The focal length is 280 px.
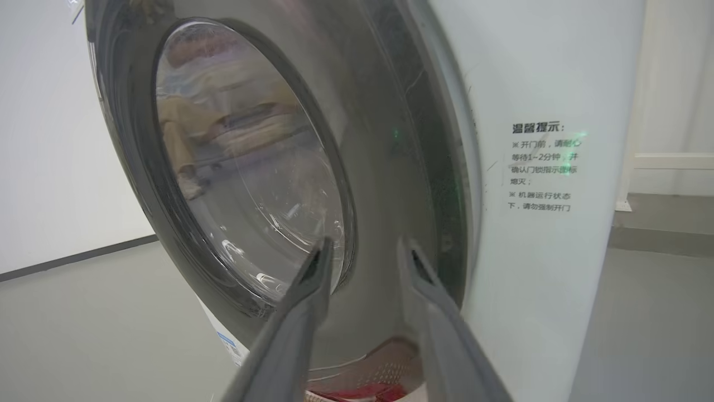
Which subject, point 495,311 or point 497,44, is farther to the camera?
point 495,311

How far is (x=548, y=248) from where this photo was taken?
0.162 meters

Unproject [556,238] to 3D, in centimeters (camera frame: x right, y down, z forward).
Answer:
(11.6, 0.8, 15.7)

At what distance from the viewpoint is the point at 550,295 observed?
0.571 feet

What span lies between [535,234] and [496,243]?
27mm

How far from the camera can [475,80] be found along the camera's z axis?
160 mm

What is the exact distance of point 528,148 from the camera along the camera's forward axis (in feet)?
0.500

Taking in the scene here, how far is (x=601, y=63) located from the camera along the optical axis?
0.118m

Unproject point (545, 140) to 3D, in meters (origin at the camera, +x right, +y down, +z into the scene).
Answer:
(0.101, -0.044, 0.144)

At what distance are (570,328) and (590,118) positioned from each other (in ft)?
0.434

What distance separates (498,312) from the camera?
20.5 cm

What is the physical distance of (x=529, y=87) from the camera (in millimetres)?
139

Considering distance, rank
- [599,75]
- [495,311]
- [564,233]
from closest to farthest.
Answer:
[599,75] < [564,233] < [495,311]

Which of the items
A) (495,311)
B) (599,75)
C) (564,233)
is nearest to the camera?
(599,75)

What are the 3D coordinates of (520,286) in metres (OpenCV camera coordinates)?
(0.111, 0.042, 0.185)

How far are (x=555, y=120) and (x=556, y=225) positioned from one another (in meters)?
0.058

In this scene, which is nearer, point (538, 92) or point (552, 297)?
point (538, 92)

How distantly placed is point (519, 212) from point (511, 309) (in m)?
0.075

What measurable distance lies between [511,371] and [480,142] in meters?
0.187

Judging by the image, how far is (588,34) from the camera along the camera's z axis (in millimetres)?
117

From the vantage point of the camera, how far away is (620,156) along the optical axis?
0.125 m
